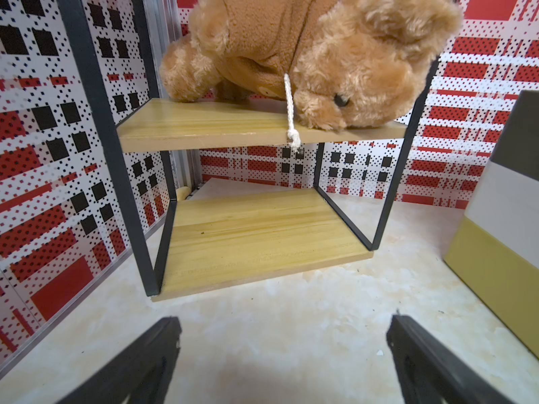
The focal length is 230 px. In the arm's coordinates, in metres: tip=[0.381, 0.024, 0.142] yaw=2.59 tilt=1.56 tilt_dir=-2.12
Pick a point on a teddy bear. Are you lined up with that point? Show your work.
Teddy bear: pixel (324, 58)
Where the gripper would land if it went straight down: below the image
Gap right in the image ~ 0.028 m
Gap up in the image ~ 0.149 m
Image right, in the arm's axes = (cos(yaw), sin(yaw)) = (cos(2.59), sin(2.59)) = (-0.852, 0.524)
Image up, in the arm's axes = (-sin(yaw), cos(yaw)) = (-0.524, -0.852)
Move = gap right * image right + gap up * image up = 0.028 * (-0.852, 0.524) + 0.149 * (-0.524, -0.852) = (-0.102, -0.112) m
New position = tip + move = (0.381, 0.024) + (-0.102, -0.112) = (0.279, -0.088) m
Distance to move = sqrt((-0.102)**2 + (-0.112)**2) = 0.151 m
Lined up (within 0.02 m)? 0.151 >= 0.02, so no
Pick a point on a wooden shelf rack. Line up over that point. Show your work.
Wooden shelf rack: pixel (254, 231)
Where the gripper would land if it went straight down: below the image
Gap right in the image ~ -0.039 m
Gap up in the image ~ 0.232 m
Image right, in the arm's axes = (cos(yaw), sin(yaw)) = (cos(2.59), sin(2.59)) = (-0.852, 0.524)
Image up, in the arm's axes = (-sin(yaw), cos(yaw)) = (-0.524, -0.852)
Move = gap right * image right + gap up * image up = -0.039 * (-0.852, 0.524) + 0.232 * (-0.524, -0.852) = (-0.088, -0.218) m
New position = tip + move = (0.381, 0.024) + (-0.088, -0.218) = (0.293, -0.194) m
Distance to move = sqrt((-0.088)**2 + (-0.218)**2) = 0.235 m
Lined up already (within 0.02 m)? 0.235 >= 0.02, so no
